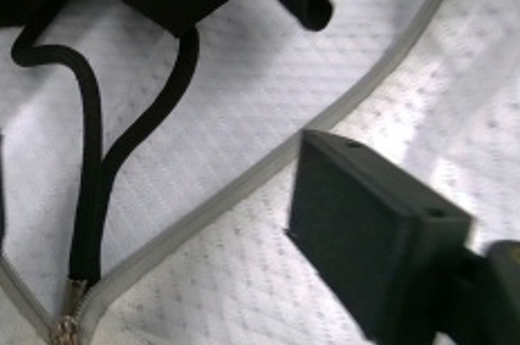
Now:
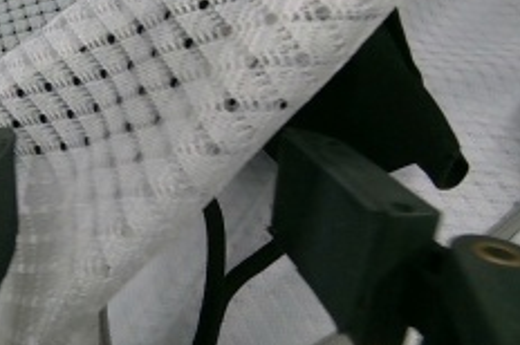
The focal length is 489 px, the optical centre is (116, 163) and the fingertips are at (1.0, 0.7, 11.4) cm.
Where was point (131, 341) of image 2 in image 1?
[18, 225]
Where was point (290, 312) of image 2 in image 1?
[179, 178]
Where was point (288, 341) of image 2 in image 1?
[179, 204]
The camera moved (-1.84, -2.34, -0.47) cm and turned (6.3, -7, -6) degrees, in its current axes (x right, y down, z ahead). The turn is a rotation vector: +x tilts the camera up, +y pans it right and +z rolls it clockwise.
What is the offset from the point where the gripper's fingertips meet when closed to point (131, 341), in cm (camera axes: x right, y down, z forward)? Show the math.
In image 1: (18, 225)
Lens distortion: small
Without the rotation = (18, 225) rotated by (-6.3, 7, 6) degrees = (69, 271)
Shift in y = 271 − 341 = -70 px
Pixels from centre = 271 − 163 = 108 px
Depth = (focal length × move down − pixels from centre × move ahead) ÷ shift = (489 × (-2.34) − 108 × (-0.47)) ÷ (-70) = (-1144.26 − (-50.76)) ÷ (-70) = -1093.5 ÷ (-70) = 15.6 cm
Right of the camera = (x − centre x) × depth ÷ focal length = (131 − 116) × 15.6 ÷ 489 = 0.5 cm
Down from the camera = (y − centre y) × depth ÷ focal length = (341 − 163) × 15.6 ÷ 489 = 5.7 cm
From the fingertips = (right, down, depth) − fingertips = (0.5, 5.7, 15.6) − (1.0, 0.7, 11.4) = (-0.5, 5.0, 4.2) cm
Between the fingers? no
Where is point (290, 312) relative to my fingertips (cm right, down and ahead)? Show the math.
In image 1: (179, 178)
Lens distortion: small
Without the rotation = (179, 178) rotated by (-6.3, 7, 6) degrees = (237, 243)
Shift in y = 243 − 312 = -69 px
Pixels from centre = 243 − 163 = 80 px
Depth = (focal length × move down − pixels from centre × move ahead) ÷ shift = (489 × (-2.34) − 80 × (-0.47)) ÷ (-69) = (-1144.26 − (-37.6)) ÷ (-69) = -1106.66 ÷ (-69) = 16.0 cm
Right of the camera = (x − centre x) × depth ÷ focal length = (290 − 116) × 16.0 ÷ 489 = 5.7 cm
Down from the camera = (y − centre y) × depth ÷ focal length = (312 − 163) × 16.0 ÷ 489 = 4.9 cm
From the fingertips = (right, down, depth) − fingertips = (5.7, 4.9, 16.0) − (1.0, 0.7, 11.4) = (4.7, 4.2, 4.6) cm
Between the fingers? no
